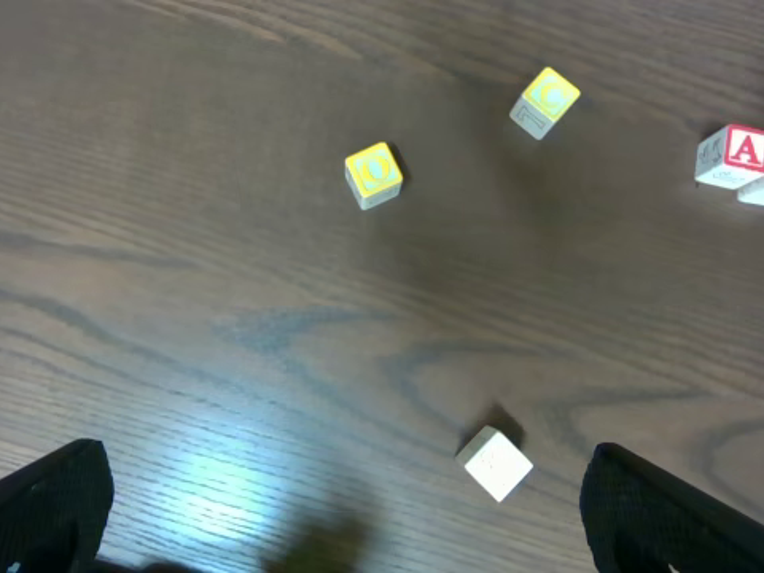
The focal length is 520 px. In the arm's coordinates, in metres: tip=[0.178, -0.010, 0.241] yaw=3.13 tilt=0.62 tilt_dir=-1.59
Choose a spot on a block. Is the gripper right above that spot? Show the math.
Block: pixel (491, 459)
Going straight down, the gripper lands at: (337, 401)
Offset right in the image ≈ 0.092 m
Offset up in the image ≈ -0.032 m
Image right, in the arm's axes = (cos(yaw), sin(yaw)) = (cos(3.13), sin(3.13)) = (-1.000, 0.012)
Image up, in the arm's axes = (-sin(yaw), cos(yaw)) = (-0.012, -1.000)
Move = offset right * image right + offset up * image up = 0.092 * (-1.000, 0.012) + (-0.032) * (-0.012, -1.000) = (-0.092, 0.033) m
Goal = tip + move = (0.178, -0.010) + (-0.092, 0.033) = (0.086, 0.023) m
Length of the move = sqrt((-0.092)^2 + 0.033^2) = 0.098 m
Lined up (within 0.02 m)? 0.098 >= 0.02, so no
